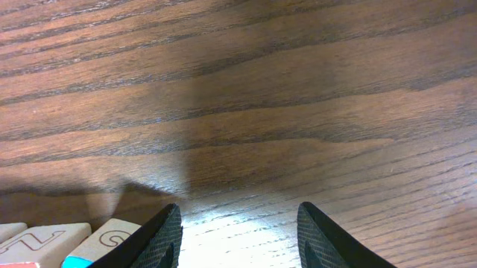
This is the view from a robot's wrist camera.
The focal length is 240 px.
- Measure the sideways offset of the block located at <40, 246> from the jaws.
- From here, 0.076m left.
